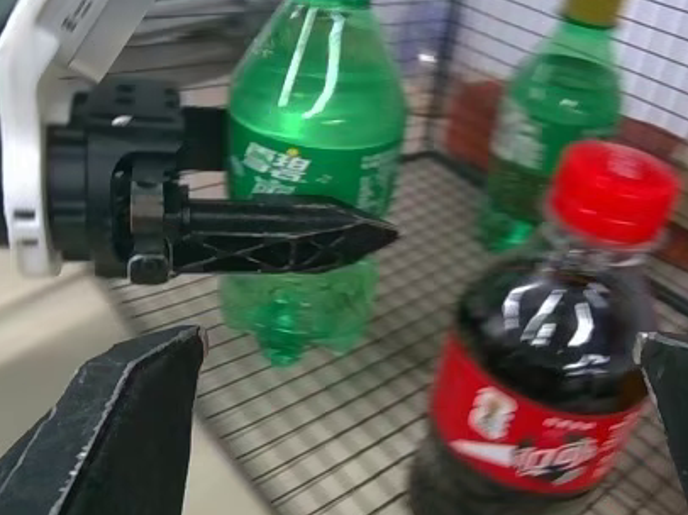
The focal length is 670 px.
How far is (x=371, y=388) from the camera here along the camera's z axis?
0.309m

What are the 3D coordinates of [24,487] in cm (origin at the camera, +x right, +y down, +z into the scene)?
(-2.9, 2.1, 6.1)

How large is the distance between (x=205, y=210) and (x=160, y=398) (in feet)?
0.469

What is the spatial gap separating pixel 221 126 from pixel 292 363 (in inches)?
4.71

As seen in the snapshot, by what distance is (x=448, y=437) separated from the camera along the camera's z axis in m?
0.201

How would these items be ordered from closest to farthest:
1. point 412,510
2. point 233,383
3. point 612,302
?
point 612,302, point 412,510, point 233,383

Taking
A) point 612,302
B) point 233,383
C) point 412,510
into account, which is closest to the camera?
point 612,302

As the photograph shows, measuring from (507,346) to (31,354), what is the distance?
0.768ft

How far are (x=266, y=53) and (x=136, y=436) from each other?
18.4 centimetres

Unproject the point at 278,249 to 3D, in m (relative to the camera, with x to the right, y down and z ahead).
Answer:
(-0.022, -0.003, 0.228)

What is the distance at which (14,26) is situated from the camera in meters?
0.183

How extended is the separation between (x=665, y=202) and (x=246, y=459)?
0.189 meters

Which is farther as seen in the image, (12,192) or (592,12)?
(592,12)

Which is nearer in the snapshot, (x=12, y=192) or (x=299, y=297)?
(x=12, y=192)

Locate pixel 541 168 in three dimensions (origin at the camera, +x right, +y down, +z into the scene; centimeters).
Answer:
(10.4, -4.7, 35.0)

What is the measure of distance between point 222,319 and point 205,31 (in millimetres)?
326

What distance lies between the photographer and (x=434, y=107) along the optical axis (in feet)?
1.700

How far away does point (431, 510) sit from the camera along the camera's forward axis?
0.224 metres

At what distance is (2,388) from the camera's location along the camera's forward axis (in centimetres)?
29.6

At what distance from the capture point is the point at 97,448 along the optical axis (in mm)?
65

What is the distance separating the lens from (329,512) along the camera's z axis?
25.8 centimetres

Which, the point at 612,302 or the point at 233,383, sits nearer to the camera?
the point at 612,302

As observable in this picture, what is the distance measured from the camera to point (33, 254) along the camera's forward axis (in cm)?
21.1
